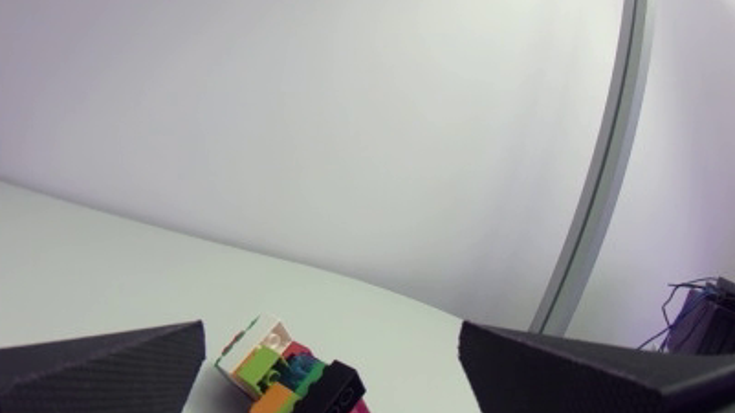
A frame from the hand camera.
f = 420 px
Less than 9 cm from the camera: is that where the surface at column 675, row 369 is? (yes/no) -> yes
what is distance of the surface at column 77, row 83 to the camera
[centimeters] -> It's roughly 64.0 cm from the lens.
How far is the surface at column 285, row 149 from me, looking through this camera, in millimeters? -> 759 mm or so.
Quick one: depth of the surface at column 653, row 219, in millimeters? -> About 938 mm from the camera.
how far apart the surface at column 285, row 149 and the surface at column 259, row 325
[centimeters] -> Roughly 48.0 cm.
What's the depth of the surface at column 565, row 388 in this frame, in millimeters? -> Around 64 mm.
